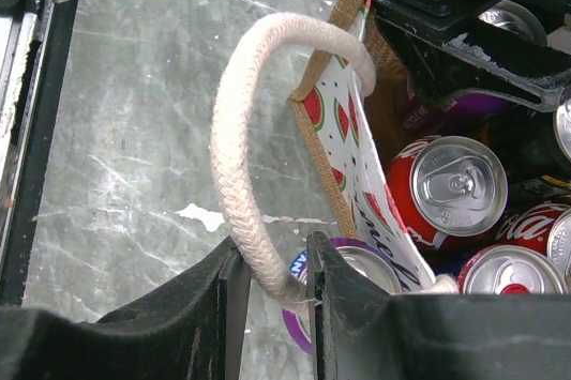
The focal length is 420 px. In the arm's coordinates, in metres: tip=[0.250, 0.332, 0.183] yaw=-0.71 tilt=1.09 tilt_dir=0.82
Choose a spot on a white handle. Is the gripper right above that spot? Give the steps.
White handle: pixel (231, 138)
Where the gripper would land: (274, 257)
Offset right in the picture: about -0.017 m
Offset up in the picture: about 0.022 m
Picture right, in the arm's axes = (cos(yaw), sin(yaw)) = (cos(-0.71), sin(-0.71)) = (0.758, -0.652)
Picture up, in the arm's axes = (-sin(yaw), cos(yaw)) = (0.652, 0.758)
Move = offset right * picture right + offset up * picture up = -0.017 * (0.758, -0.652) + 0.022 * (0.652, 0.758) = (0.001, 0.028) m
New position = tip + move = (0.250, 0.332) + (0.001, 0.028) = (0.251, 0.360) m
Distance to move = sqrt(0.001^2 + 0.028^2) = 0.028 m
Lined up (within 0.02 m)? 0.028 >= 0.02, so no
